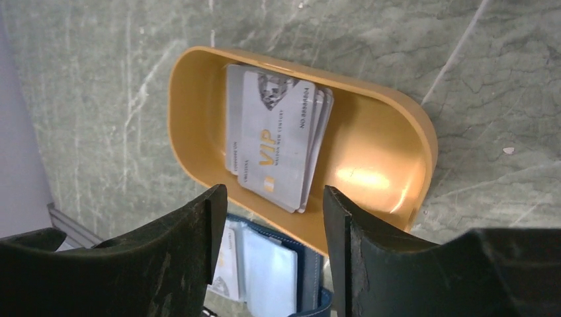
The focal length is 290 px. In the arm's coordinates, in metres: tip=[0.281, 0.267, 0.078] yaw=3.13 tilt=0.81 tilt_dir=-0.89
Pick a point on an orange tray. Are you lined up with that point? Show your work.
Orange tray: pixel (376, 161)
Going straight down, the gripper lands at: (316, 170)
Error right in the picture ≈ 0.031 m
Error up in the picture ≈ 0.005 m
Picture right, in the arm's axes = (cos(yaw), sin(yaw)) = (cos(3.13), sin(3.13)) = (-1.000, 0.012)
Picture up, in the arm's axes = (-sin(yaw), cos(yaw)) = (-0.012, -1.000)
Move = error right × picture right + error up × picture up = 0.031 × (-1.000, 0.012) + 0.005 × (-0.012, -1.000) = (-0.031, -0.005) m
Target = tip + move = (0.281, 0.267) + (-0.031, -0.005) = (0.250, 0.262) m
Distance to move = √((-0.031)² + (-0.005)²) = 0.031 m
Lined up (within 0.02 m)? 0.031 ≥ 0.02, so no
